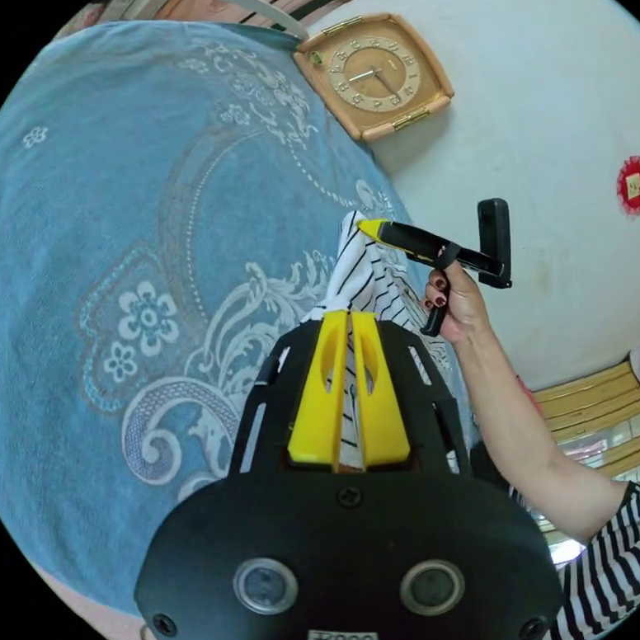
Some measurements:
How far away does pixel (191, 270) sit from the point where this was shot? ~175 millimeters
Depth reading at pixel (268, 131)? ~308 millimeters
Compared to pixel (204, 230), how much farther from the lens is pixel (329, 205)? ~200 millimeters
